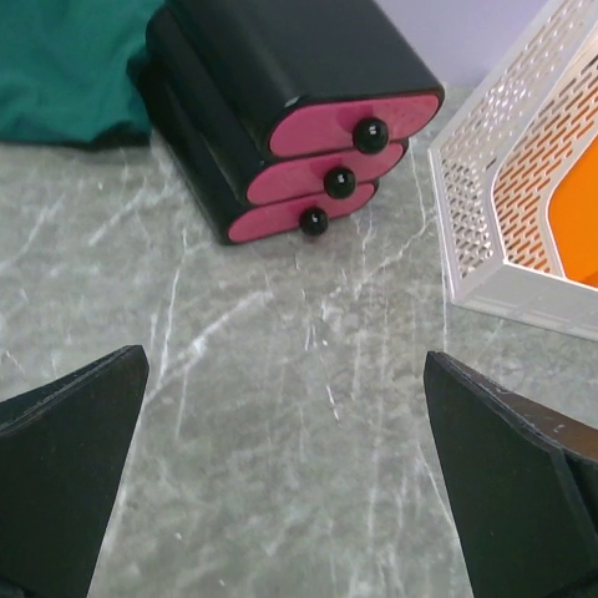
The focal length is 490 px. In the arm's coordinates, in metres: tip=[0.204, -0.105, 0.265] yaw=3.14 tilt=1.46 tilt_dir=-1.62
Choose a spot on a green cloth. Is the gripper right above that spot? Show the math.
Green cloth: at (29, 71)
Spot straight below the gripper: (154, 501)
Error right in the image ~ -0.179 m
Error up in the image ~ 0.339 m
Image right, in the arm's axes = (cos(yaw), sin(yaw)) = (cos(3.14), sin(3.14)) = (-1.000, 0.002)
Image up, in the arm's axes = (-sin(yaw), cos(yaw)) = (-0.002, -1.000)
Move = error right * image right + error up * image up = -0.179 * (-1.000, 0.002) + 0.339 * (-0.002, -1.000) = (0.178, -0.339) m
Target = tip + move = (0.204, -0.105) + (0.178, -0.339) = (0.382, -0.444) m
Distance to move = sqrt(0.178**2 + (-0.339)**2) = 0.383 m
Lined up (within 0.02 m)? 0.383 >= 0.02, so no
